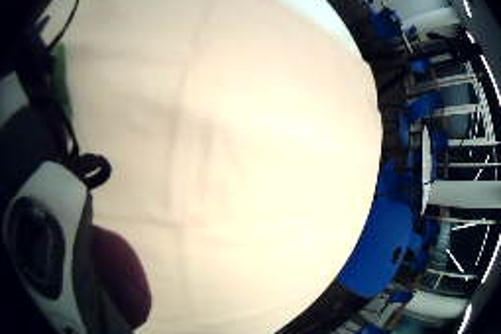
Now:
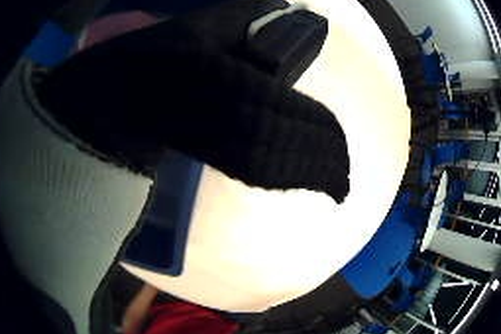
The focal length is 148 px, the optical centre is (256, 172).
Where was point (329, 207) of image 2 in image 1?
[273, 247]
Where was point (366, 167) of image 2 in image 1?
[329, 161]
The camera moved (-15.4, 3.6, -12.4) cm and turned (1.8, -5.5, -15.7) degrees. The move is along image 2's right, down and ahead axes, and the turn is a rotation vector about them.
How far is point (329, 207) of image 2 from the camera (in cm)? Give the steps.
In image 1: (273, 247)
Lens distortion: too large to triangulate
Depth by eye ≈ 31.2 cm
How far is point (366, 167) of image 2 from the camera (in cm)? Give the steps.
In image 1: (329, 161)
Lens distortion: too large to triangulate
Depth by eye ≈ 33.7 cm
